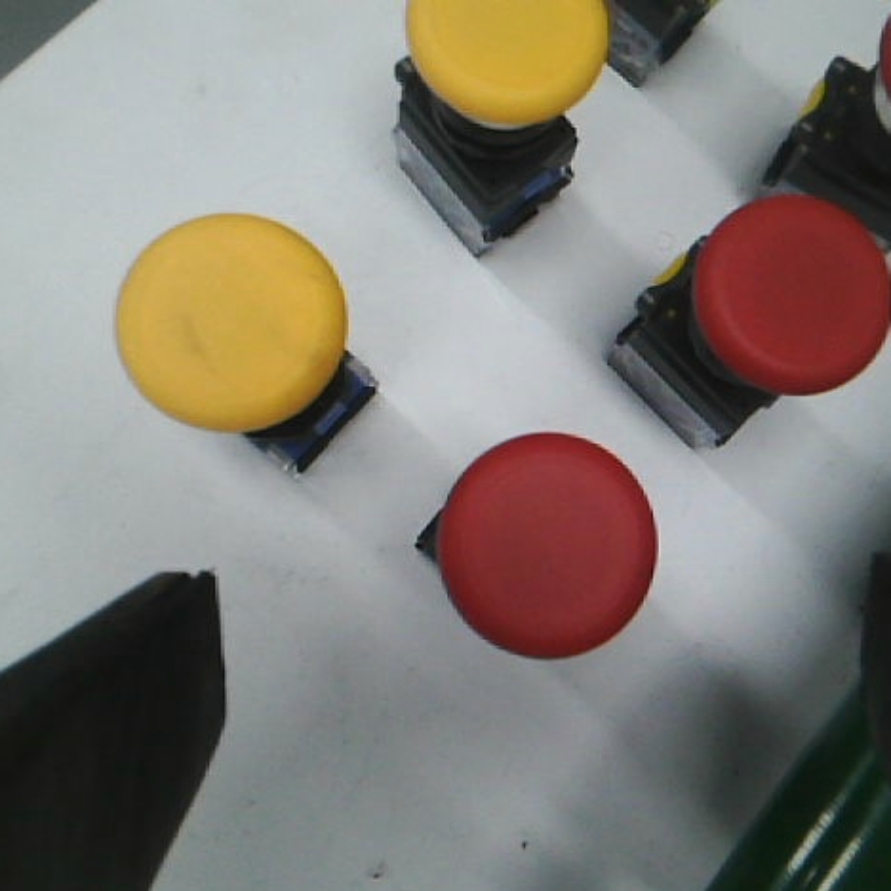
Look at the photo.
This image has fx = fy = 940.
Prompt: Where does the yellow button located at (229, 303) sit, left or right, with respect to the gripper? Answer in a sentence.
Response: The side of the gripper that the yellow button located at (229, 303) is on is the left.

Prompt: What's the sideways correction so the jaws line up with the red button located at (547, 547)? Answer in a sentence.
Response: For the fingers to line up with the red button located at (547, 547), the hand should shift 0.2 centimetres right.

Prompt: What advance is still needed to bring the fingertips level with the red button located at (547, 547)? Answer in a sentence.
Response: The forward distance from the fingertips along the approach axis to the red button located at (547, 547) is 4.5 centimetres.

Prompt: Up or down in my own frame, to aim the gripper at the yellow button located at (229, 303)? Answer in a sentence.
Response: In the gripper frame, pointing straight at the yellow button located at (229, 303) requires the gripper to move up.

